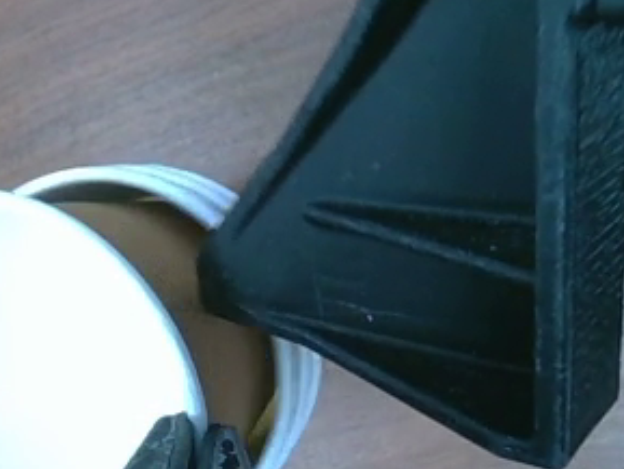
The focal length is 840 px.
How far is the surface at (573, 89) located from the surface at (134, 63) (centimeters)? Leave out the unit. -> 23.1
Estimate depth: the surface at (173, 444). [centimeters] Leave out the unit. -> 12.4
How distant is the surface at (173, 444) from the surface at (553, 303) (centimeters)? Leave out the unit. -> 6.1
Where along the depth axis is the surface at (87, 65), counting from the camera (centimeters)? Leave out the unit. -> 30.0
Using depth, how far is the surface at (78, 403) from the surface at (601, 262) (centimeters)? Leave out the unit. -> 11.0
